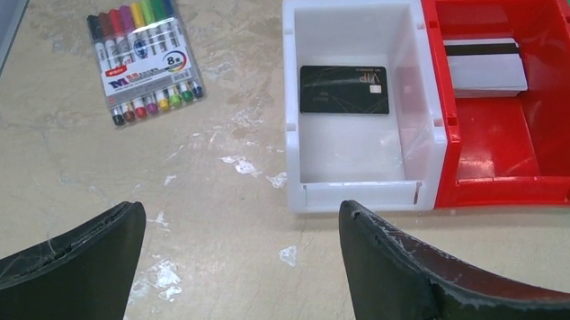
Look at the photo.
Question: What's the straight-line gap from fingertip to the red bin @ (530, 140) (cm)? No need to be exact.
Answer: 34 cm.

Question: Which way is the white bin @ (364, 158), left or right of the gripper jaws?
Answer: Right.

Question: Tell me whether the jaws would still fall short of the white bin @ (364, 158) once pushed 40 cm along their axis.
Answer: No.

